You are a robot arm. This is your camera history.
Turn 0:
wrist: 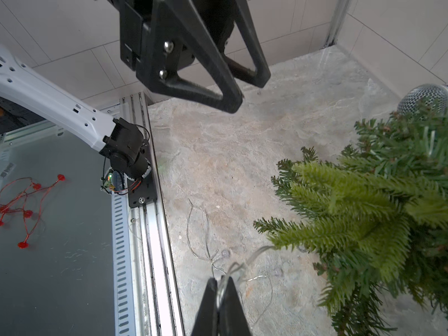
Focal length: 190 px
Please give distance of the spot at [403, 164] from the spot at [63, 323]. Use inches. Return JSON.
{"estimate_in": 23.6}
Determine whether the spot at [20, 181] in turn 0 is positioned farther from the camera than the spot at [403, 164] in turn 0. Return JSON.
{"estimate": true}
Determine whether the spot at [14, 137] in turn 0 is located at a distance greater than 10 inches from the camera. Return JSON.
{"estimate": true}
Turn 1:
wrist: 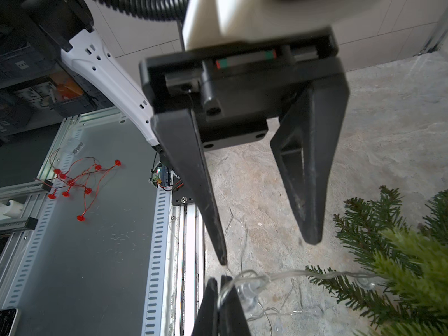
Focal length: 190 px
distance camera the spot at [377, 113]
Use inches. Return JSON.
{"estimate_in": 20.9}
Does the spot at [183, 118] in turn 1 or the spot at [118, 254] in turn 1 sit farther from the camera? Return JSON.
{"estimate": "spot at [118, 254] in turn 1"}
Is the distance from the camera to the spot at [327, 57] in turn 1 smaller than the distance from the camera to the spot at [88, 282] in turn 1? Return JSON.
{"estimate": true}
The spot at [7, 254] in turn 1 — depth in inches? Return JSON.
{"estimate_in": 20.0}
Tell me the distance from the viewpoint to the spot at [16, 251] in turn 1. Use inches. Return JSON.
{"estimate_in": 20.0}
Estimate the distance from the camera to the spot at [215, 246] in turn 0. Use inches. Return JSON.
{"estimate_in": 16.3}
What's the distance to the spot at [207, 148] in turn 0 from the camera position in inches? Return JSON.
{"estimate_in": 21.9}
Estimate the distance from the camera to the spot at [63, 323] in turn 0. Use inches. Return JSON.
{"estimate_in": 14.2}
